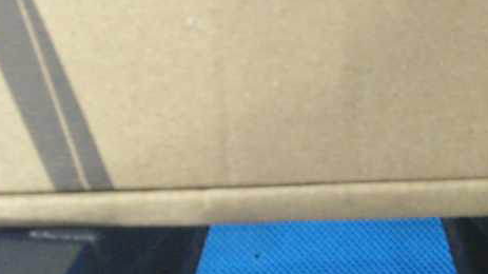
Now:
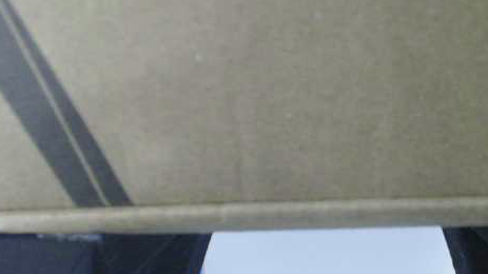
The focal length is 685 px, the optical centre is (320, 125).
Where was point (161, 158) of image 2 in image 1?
moved
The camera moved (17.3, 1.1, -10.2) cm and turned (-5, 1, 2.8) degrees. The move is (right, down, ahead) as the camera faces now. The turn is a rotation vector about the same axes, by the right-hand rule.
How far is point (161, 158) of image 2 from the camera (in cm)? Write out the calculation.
Match in image 1: it moved, so can't triangulate
Depth by eye ≈ 9.3 cm
